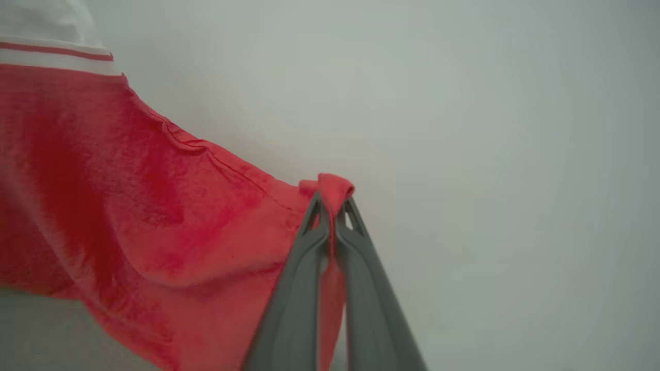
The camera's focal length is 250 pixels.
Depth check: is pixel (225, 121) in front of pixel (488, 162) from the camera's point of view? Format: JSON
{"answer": false}
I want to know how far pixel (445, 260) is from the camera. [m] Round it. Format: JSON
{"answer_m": 0.30}
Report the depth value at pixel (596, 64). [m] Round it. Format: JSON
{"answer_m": 0.22}
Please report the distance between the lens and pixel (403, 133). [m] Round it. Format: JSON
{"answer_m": 0.24}
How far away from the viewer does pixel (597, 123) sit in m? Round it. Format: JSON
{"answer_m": 0.23}
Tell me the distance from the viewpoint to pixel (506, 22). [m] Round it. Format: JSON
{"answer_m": 0.23}
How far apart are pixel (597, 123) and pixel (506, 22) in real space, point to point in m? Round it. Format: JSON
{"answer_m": 0.13}
